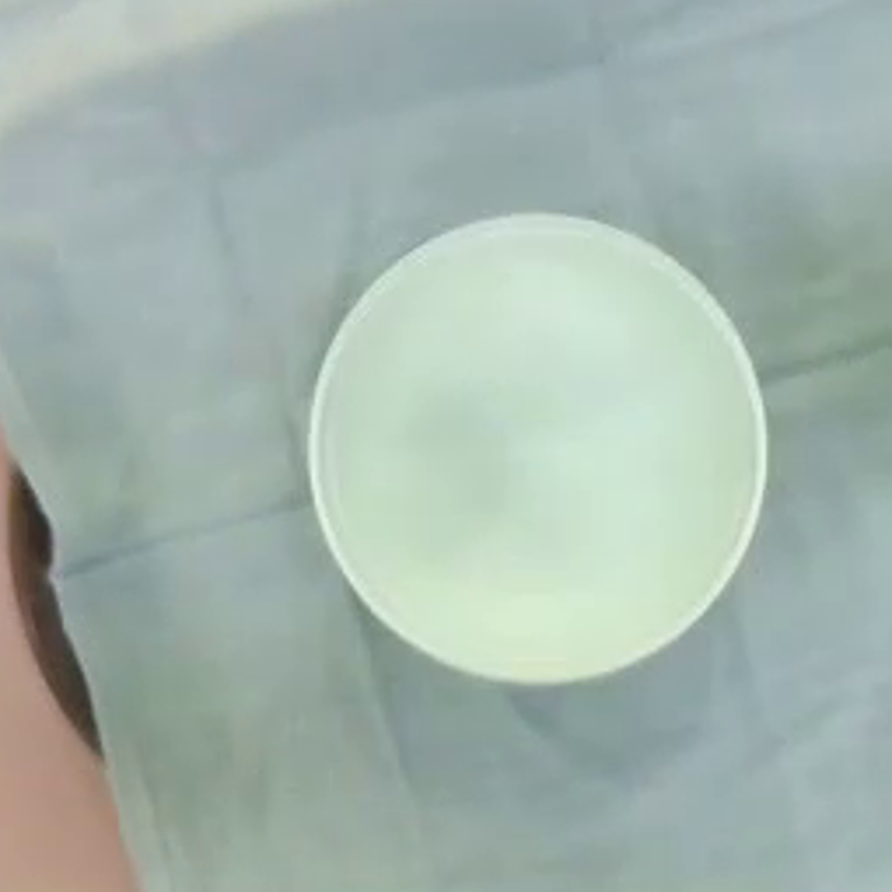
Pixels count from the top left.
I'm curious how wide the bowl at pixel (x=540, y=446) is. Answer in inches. About 4.6 in.
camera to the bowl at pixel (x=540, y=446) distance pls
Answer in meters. About 0.355 m.
